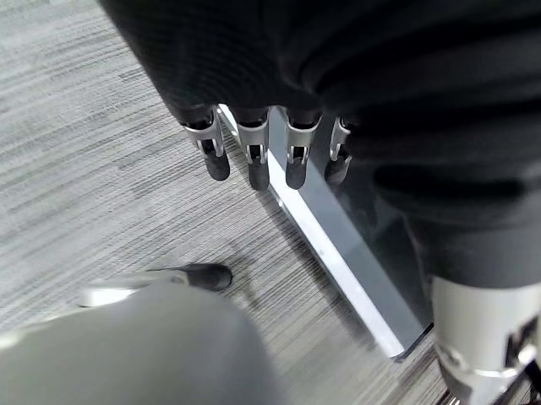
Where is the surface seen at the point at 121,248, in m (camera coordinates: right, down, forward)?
(-0.312, 0.062, 0.535)

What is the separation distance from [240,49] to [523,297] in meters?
0.091

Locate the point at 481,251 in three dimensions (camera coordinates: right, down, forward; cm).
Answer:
(4.7, 0.8, 6.1)

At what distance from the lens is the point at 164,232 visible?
0.552 metres

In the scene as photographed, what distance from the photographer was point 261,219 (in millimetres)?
596

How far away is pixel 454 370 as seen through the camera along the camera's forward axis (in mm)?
83

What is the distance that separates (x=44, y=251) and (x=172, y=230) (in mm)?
237

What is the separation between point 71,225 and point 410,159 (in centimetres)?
63.4

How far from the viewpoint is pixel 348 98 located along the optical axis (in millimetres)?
60

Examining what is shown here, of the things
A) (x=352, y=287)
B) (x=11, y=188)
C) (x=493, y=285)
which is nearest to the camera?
(x=493, y=285)

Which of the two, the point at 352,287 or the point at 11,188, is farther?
the point at 11,188

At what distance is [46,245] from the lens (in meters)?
0.511

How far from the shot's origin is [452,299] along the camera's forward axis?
0.073m

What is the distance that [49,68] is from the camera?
535 mm

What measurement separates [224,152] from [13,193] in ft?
1.921

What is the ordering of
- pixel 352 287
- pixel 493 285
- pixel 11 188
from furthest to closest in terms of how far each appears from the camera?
pixel 11 188 > pixel 352 287 > pixel 493 285

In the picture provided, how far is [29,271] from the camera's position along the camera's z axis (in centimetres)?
50.1

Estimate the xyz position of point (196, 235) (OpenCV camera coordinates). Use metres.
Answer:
(-0.170, 0.039, 0.564)

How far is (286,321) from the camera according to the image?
22.88 inches

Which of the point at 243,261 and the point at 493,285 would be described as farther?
the point at 243,261

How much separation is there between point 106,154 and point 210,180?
21.2 centimetres

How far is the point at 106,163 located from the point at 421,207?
0.623 m
